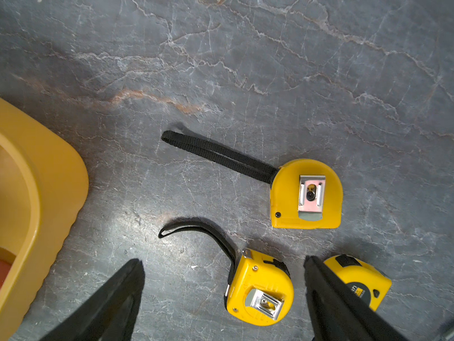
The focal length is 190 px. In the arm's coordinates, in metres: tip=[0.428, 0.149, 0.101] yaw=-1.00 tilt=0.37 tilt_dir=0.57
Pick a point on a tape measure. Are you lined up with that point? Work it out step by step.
Tape measure: pixel (259, 295)
Spot straight below the gripper: (223, 212)
Gap right in the image ~ 0.032 m
Gap up in the image ~ -0.065 m
Image right, in the arm's axes = (cos(yaw), sin(yaw)) = (cos(-1.00), sin(-1.00)) = (0.540, -0.841)
Image up, in the arm's axes = (-sin(yaw), cos(yaw)) = (0.841, 0.540)
Move = gap right * image right + gap up * image up = 0.032 * (0.540, -0.841) + (-0.065) * (0.841, 0.540) = (-0.037, -0.062) m
Goal = tip + move = (0.428, 0.149) + (-0.037, -0.062) = (0.391, 0.087) m
Length of the move = sqrt((-0.037)**2 + (-0.062)**2) = 0.072 m
Lined up (within 0.02 m)? 0.072 >= 0.02, so no
